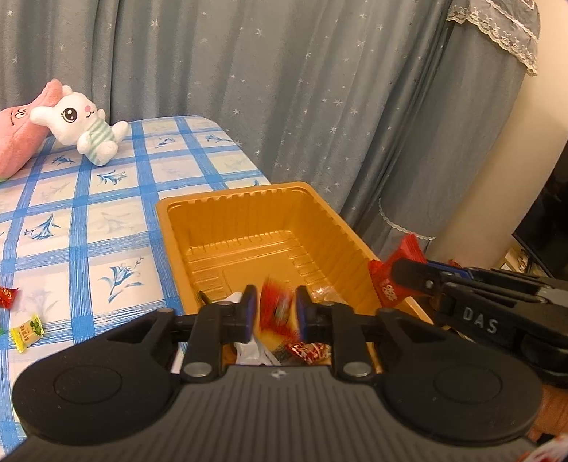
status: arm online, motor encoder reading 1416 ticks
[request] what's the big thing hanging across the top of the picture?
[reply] it's a grey-blue curtain with a star print.
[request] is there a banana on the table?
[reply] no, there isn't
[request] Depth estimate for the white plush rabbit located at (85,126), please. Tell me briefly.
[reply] 349 mm or so.
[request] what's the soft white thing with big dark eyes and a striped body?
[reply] a plush toy
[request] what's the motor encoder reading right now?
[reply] 1416 ticks
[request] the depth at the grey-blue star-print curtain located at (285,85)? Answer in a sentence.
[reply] It's roughly 821 mm from the lens.
